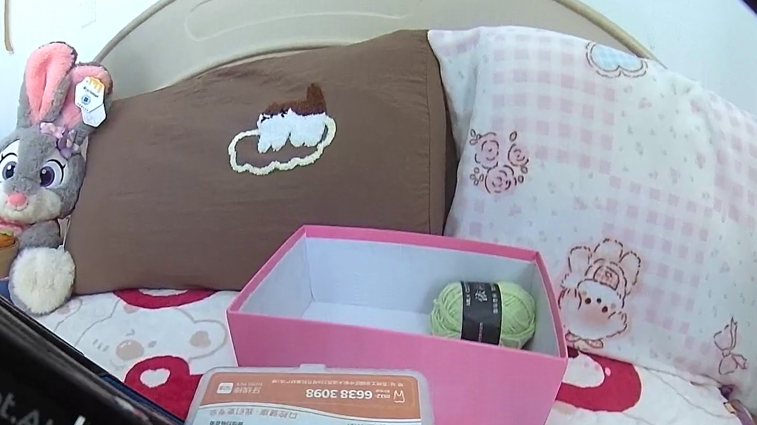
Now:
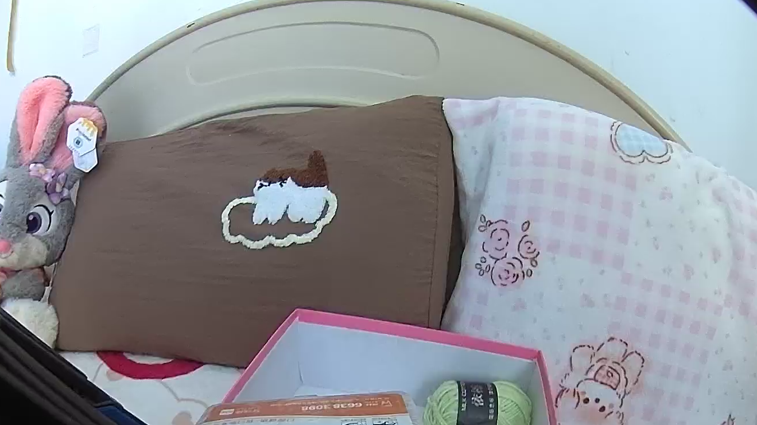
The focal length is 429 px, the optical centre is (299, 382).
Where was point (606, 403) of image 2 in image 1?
[608, 303]
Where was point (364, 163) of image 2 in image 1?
[358, 90]
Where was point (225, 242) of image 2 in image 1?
[232, 172]
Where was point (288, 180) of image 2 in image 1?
[289, 111]
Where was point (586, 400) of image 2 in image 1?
[588, 300]
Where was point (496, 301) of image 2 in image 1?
[492, 208]
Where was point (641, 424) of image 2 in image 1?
[645, 326]
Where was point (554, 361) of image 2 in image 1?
[553, 262]
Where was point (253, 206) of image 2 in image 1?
[257, 137]
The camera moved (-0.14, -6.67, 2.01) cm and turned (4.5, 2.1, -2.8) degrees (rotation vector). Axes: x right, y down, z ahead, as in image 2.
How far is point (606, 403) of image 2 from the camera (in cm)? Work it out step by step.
In image 1: (608, 303)
Lens distortion: too large to triangulate
Depth by eye ~ 39.7 cm
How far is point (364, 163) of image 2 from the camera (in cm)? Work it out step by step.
In image 1: (358, 90)
Lens distortion: too large to triangulate
Depth by eye ~ 42.6 cm
